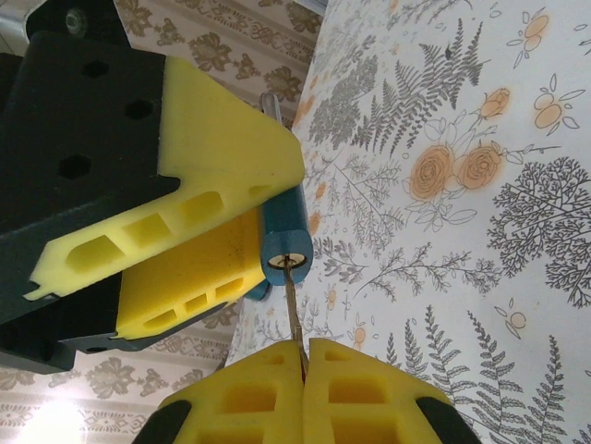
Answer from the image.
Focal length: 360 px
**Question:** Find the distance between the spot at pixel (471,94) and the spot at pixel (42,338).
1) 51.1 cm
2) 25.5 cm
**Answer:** 2)

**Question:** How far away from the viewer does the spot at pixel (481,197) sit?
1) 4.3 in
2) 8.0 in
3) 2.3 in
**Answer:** 2)

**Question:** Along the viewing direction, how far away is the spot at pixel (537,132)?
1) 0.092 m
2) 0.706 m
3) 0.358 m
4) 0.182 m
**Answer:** 4)

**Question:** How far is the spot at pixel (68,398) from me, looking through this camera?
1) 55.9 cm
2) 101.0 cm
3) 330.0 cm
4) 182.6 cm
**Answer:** 1)

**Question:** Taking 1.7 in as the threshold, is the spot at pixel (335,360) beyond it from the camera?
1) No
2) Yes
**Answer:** 2)

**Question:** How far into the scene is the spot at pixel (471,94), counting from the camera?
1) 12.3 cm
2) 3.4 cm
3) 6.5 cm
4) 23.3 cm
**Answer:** 4)

